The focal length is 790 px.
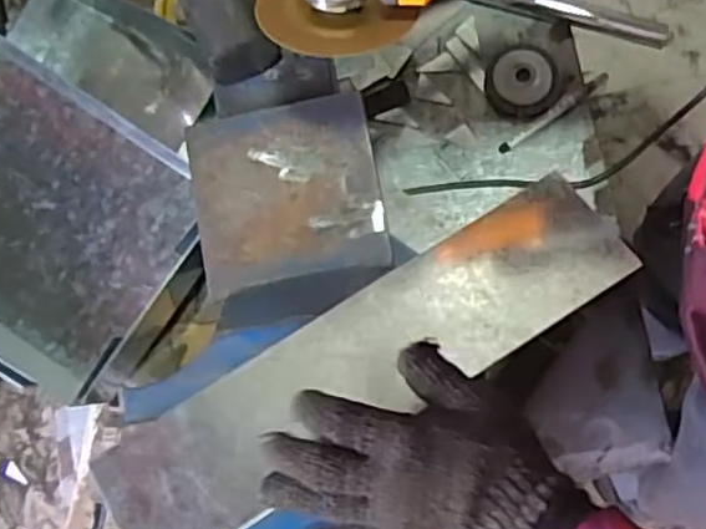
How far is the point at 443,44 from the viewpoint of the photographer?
2.802ft

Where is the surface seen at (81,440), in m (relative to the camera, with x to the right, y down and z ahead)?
(-0.277, 0.180, 0.819)

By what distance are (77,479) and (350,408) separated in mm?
451

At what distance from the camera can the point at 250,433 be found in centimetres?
53.0

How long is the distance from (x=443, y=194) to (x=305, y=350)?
12.93 inches

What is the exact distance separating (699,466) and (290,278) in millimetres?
354

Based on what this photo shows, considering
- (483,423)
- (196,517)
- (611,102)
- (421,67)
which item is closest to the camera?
(483,423)

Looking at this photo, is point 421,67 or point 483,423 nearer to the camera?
point 483,423

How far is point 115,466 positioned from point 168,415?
4.7 centimetres

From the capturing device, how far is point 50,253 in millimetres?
780

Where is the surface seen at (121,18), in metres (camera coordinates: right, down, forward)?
(-0.253, -0.270, 0.896)

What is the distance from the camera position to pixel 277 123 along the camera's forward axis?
2.152 ft

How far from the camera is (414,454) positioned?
43.4 cm

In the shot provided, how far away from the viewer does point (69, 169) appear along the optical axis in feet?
2.615

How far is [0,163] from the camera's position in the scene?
2.638 feet

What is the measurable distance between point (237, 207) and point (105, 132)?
220 millimetres

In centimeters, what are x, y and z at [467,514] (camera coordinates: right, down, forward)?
(6.2, 13.5, 41.7)

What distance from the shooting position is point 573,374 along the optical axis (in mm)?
778

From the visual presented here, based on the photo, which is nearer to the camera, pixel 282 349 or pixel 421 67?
pixel 282 349

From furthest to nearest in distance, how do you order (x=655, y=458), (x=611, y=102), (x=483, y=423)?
1. (x=611, y=102)
2. (x=655, y=458)
3. (x=483, y=423)

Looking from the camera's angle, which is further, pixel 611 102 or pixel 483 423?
pixel 611 102

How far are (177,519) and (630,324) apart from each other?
1.553ft

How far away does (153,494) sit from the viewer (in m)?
0.518
